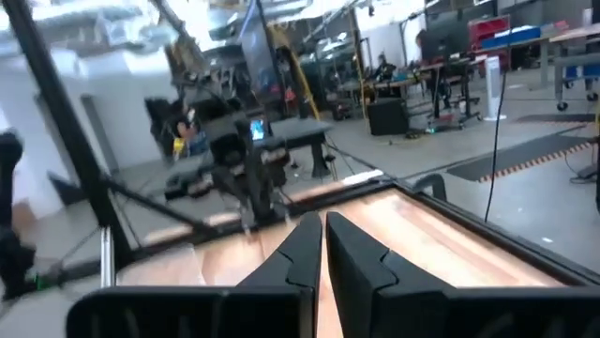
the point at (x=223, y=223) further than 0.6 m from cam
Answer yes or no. Yes
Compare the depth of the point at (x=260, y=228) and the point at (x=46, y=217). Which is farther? The point at (x=46, y=217)
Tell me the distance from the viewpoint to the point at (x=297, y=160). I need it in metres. 4.34 m
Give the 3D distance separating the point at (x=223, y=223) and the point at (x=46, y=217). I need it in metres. 4.85 m
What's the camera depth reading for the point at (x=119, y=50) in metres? 4.59 m
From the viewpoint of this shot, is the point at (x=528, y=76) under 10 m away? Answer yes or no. Yes
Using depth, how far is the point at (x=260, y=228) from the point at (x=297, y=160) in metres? 3.56 m
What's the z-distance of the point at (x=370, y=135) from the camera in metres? 4.96 m
